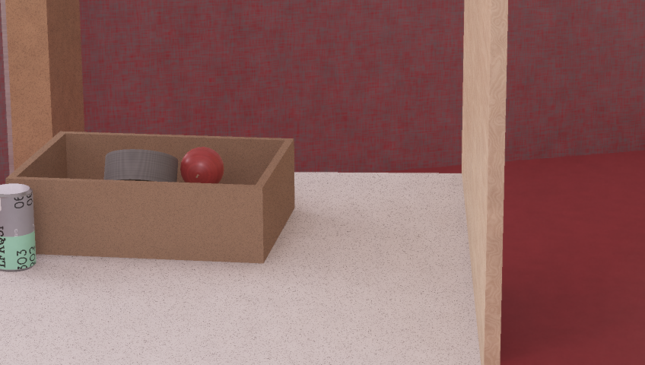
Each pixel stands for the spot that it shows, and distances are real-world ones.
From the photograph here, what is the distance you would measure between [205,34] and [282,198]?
9.744 feet

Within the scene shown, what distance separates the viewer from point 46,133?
4.580m

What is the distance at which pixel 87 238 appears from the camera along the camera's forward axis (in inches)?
111.79

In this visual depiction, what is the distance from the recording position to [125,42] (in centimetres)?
581.3

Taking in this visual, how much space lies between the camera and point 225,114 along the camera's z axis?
5965 mm

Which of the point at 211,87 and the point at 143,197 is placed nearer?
the point at 143,197

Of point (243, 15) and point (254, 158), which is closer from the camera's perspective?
point (254, 158)

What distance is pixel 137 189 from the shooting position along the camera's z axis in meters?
2.806

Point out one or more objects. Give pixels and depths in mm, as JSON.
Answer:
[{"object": "can", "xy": [17, 228], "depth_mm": 2763}]

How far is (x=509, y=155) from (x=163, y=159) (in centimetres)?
353.5

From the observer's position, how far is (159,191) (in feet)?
9.192

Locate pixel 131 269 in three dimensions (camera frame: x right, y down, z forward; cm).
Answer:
(-28.8, 13.2, 279.1)

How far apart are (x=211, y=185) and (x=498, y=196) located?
26.00 inches

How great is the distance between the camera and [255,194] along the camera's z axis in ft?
9.123

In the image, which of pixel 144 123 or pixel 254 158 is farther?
pixel 144 123

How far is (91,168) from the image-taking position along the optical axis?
10.216 feet

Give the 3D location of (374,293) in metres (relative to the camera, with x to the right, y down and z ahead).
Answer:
(0.076, 0.162, 2.678)

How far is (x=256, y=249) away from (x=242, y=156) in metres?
0.304
